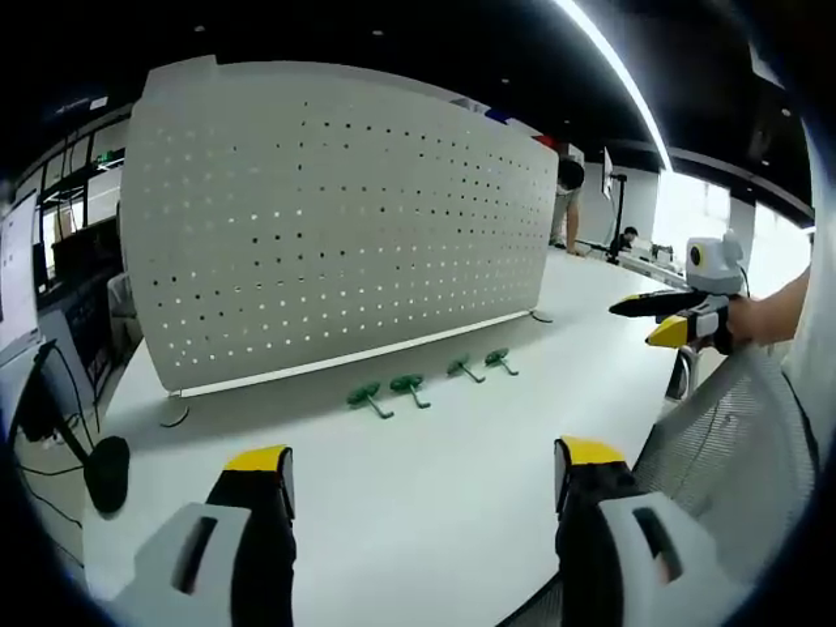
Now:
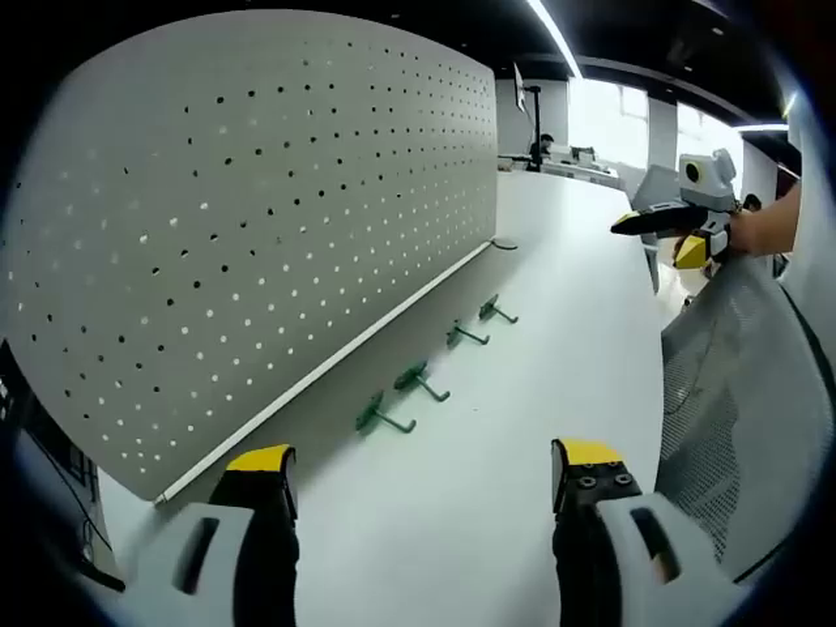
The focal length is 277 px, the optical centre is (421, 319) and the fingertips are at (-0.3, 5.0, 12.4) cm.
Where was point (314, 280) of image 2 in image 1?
[360, 290]
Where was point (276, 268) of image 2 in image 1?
[334, 272]
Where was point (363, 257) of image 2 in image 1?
[404, 287]
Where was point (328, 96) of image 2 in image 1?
[408, 158]
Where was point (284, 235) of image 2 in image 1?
[347, 251]
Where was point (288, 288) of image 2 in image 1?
[339, 288]
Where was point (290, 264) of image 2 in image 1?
[346, 273]
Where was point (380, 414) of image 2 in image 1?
[370, 399]
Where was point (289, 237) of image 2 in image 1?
[351, 253]
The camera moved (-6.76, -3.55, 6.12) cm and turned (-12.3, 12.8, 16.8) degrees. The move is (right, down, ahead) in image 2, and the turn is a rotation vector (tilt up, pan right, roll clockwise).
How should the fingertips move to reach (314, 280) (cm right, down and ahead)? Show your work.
In image 1: (360, 290)
Lens distortion: too large to triangulate
Depth by eye ≈ 24.6 cm
Right of the camera ≈ -10.1 cm
Down from the camera ≈ -3.7 cm
Offset = (right, down, depth) - fingertips = (-10.1, -3.7, 24.6) - (-0.3, 5.0, 12.4) = (-9.8, -8.7, 12.2) cm
Between the fingers? no
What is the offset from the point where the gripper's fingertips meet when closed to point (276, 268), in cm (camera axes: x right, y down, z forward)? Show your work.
In image 1: (334, 272)
Lens distortion: too large to triangulate
Depth by eye ≈ 20.8 cm
Right of the camera ≈ -12.2 cm
Down from the camera ≈ -4.3 cm
Offset = (right, down, depth) - fingertips = (-12.2, -4.3, 20.8) - (-0.3, 5.0, 12.4) = (-11.9, -9.3, 8.4) cm
Between the fingers? no
